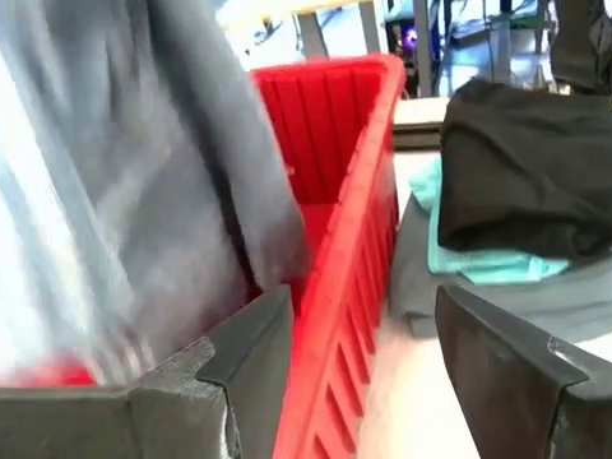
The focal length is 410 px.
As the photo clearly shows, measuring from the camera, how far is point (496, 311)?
0.086 metres

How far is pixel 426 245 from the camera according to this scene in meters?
0.463

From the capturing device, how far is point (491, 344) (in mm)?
74

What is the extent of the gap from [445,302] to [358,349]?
0.829 ft

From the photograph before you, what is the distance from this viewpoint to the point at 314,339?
197 mm

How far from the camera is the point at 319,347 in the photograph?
19.4 cm

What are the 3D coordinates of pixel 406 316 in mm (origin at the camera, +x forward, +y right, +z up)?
(446, 110, -96)

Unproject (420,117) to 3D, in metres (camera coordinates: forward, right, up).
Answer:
(0.698, 0.195, 0.191)

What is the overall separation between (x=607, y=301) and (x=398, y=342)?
0.196 metres

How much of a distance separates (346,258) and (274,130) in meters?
0.352

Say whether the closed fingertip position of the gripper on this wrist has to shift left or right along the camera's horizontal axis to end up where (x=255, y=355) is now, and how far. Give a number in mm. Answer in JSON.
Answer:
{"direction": "left", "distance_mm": 24}

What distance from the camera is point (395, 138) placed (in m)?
0.682

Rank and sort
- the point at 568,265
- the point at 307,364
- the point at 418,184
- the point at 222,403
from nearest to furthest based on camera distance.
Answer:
the point at 222,403 < the point at 307,364 < the point at 568,265 < the point at 418,184

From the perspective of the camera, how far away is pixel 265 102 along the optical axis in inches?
20.77

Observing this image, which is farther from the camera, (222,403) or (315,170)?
(315,170)

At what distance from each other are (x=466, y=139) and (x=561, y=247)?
0.151 metres

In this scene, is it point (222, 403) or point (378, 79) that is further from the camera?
point (378, 79)

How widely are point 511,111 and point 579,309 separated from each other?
22.2 cm

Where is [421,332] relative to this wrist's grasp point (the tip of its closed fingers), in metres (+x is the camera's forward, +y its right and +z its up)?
(0.314, 0.105, -0.086)

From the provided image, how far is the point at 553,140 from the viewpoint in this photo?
0.395 metres

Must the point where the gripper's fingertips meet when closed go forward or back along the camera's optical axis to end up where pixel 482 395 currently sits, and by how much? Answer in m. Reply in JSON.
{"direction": "back", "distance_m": 0.031}

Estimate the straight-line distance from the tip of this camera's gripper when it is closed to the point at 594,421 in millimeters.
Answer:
63

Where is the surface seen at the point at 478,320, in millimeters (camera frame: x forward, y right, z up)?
(80, 34, -18)

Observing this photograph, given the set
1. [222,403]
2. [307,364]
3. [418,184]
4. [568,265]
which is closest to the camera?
[222,403]

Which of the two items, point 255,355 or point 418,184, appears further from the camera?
point 418,184

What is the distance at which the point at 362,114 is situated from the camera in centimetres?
48.1
